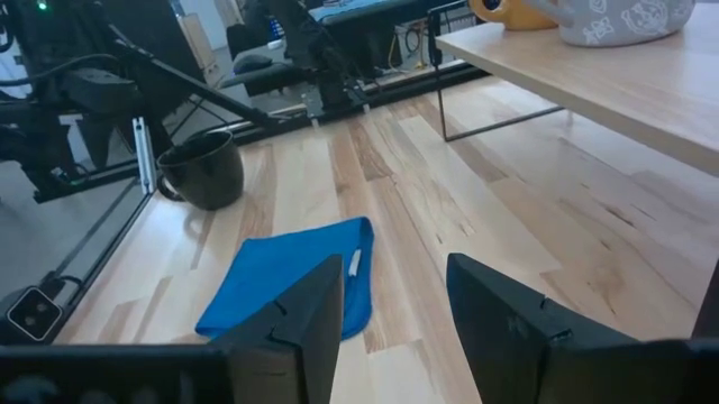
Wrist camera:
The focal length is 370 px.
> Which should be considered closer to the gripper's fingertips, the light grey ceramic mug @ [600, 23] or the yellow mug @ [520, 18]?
The light grey ceramic mug.
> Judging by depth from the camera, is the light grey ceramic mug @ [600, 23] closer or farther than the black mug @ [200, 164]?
Closer.
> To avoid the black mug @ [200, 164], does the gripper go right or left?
Right.
